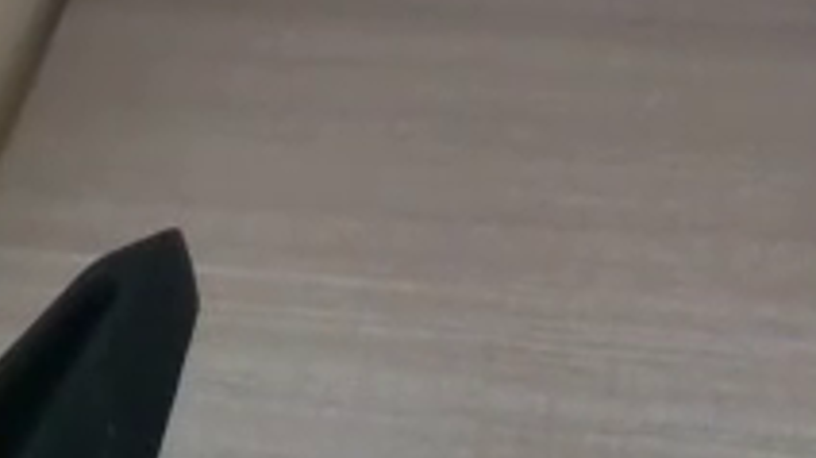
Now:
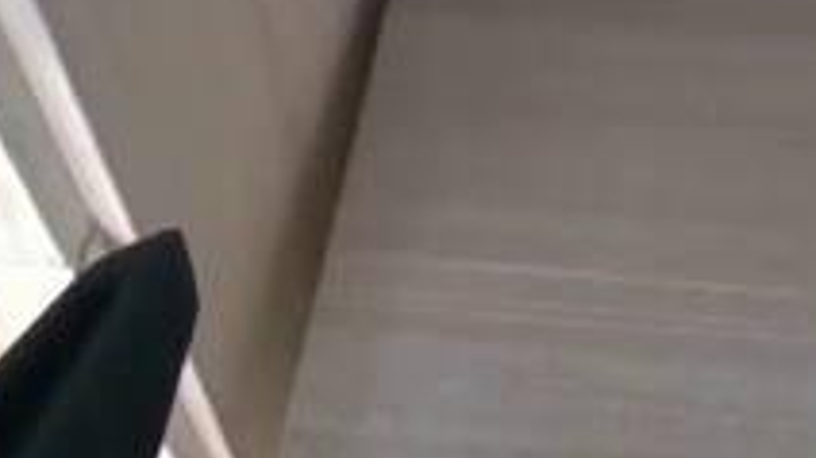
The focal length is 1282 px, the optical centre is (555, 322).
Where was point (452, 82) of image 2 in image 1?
[120, 79]
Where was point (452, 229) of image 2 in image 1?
[91, 224]
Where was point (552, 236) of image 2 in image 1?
[190, 231]
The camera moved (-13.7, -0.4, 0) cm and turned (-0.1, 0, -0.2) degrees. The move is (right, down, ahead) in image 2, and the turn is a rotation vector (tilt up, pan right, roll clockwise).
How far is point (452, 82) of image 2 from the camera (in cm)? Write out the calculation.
Match in image 1: (120, 79)
Lens distortion: small
Corrected for the turn = (120, 79) rotated by (0.1, 0, 0.2) degrees = (121, 75)
Disparity in x = 121 − 452 = -331 px
Pixels from centre = 121 − 555 = -434 px
Depth = (focal length × move right − pixels from centre × move ahead) ÷ disparity = (1282 × (-13.7) − (-434) × 0) ÷ (-331) = (-17563.4 − 0) ÷ (-331) = -17563.4 ÷ (-331) = 53.1 cm
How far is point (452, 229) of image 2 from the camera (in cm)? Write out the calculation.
Match in image 1: (91, 224)
Lens distortion: small
Corrected for the turn = (91, 224) rotated by (0.1, 0, 0.2) degrees = (91, 220)
Disparity in x = 91 − 452 = -361 px
Pixels from centre = 91 − 555 = -464 px
Depth = (focal length × move right − pixels from centre × move ahead) ÷ disparity = (1282 × (-13.7) − (-464) × 0) ÷ (-361) = (-17563.4 − 0) ÷ (-361) = -17563.4 ÷ (-361) = 48.7 cm
